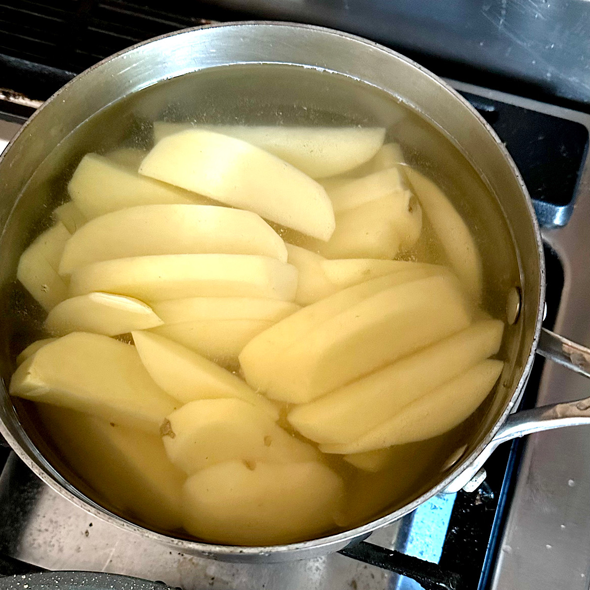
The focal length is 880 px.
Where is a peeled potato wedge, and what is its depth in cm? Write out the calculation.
Location: (300, 144)
Endpoints: (153, 128), (376, 151)
Span in pixels = √((376 − 153)² + (151 − 128)²) = 224 px
True span ≈ 9.2 cm
Depth = focal length × true span ÷ span in pixels = 880 × 9.2 ÷ 224 = 36.1 cm
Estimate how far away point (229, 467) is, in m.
0.31
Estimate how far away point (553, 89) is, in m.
0.40
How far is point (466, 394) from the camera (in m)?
0.32
